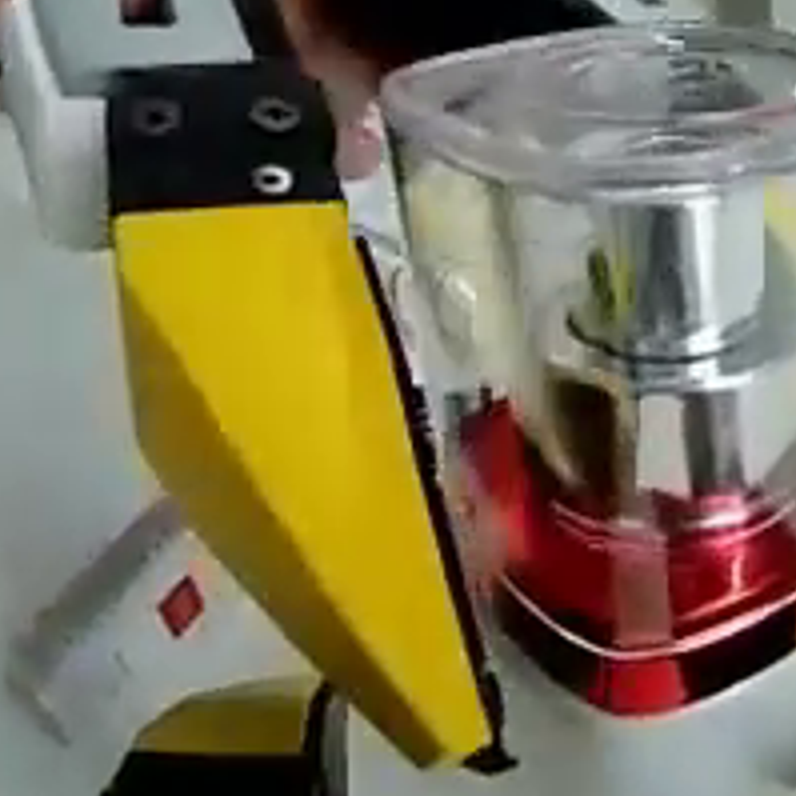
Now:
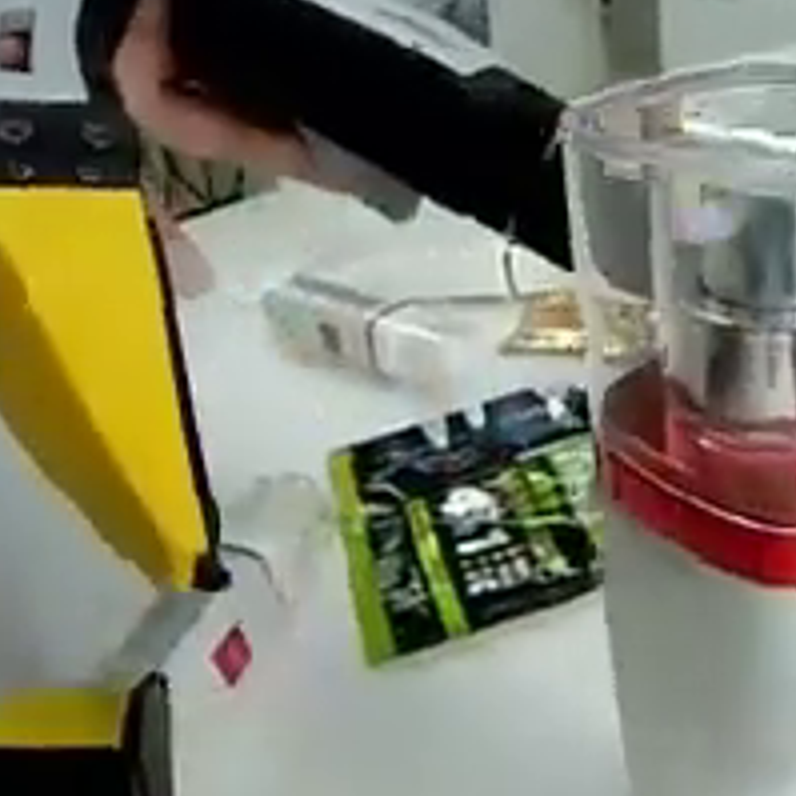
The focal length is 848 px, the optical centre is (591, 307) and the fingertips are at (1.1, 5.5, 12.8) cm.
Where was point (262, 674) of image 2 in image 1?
[215, 627]
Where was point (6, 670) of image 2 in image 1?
[3, 593]
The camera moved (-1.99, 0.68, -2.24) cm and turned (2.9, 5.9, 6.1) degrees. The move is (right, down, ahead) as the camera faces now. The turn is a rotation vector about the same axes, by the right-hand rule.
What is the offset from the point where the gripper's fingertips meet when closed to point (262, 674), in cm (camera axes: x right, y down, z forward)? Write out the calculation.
Same point in image 1: (215, 627)
Lens distortion: significant, but it mostly cancels in the depth
Without the rotation = (215, 627) rotated by (-2.9, -5.9, -6.1) degrees = (137, 742)
Parallax in x = 137 - 262 = -125 px
Pixels from centre = 137 - 591 = -454 px
Depth = (focal length * move right - pixels from centre * move ahead) / parallax = (848 * (-1.99) - (-454) * (-2.24)) / (-125) = (-1687.52 - 1016.96) / (-125) = -2704.48 / (-125) = 21.6 cm
Right of the camera: about -9.6 cm
Down from the camera: about 10.7 cm
From the fingertips = (right, down, depth) - fingertips = (-9.6, 10.7, 21.6) - (1.1, 5.5, 12.8) = (-10.7, 5.2, 8.8) cm
Between the fingers? no
